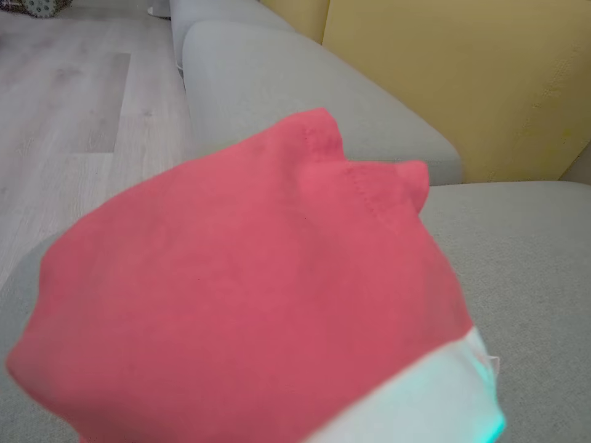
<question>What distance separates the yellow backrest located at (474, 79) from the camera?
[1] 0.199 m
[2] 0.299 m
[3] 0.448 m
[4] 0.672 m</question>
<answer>[4] 0.672 m</answer>
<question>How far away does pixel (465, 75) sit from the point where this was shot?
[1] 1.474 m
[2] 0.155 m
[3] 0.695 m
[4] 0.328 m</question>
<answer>[3] 0.695 m</answer>
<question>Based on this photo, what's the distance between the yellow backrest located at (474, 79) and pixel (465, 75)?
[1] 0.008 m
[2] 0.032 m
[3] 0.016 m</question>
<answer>[2] 0.032 m</answer>
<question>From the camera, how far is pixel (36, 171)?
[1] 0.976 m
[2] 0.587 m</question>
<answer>[1] 0.976 m</answer>
